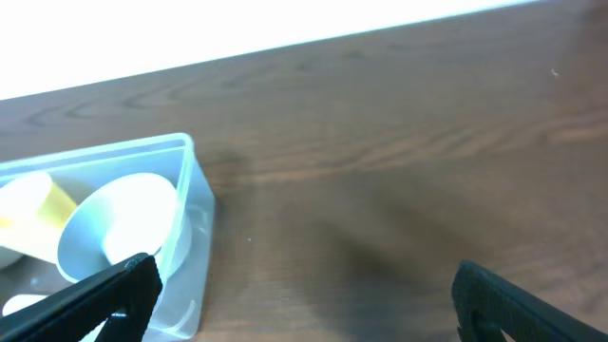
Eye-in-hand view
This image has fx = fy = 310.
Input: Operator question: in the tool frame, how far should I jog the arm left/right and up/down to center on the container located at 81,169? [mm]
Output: left: 236 millimetres, then down: 64 millimetres
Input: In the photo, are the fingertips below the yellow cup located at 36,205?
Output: yes
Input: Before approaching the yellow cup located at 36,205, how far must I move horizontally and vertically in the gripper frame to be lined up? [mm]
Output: left: 275 millimetres, then down: 94 millimetres
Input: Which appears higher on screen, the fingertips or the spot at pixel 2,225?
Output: the spot at pixel 2,225
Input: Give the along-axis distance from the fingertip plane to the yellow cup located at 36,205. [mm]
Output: 198 millimetres
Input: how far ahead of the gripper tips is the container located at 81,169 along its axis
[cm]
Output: 22.2 centimetres
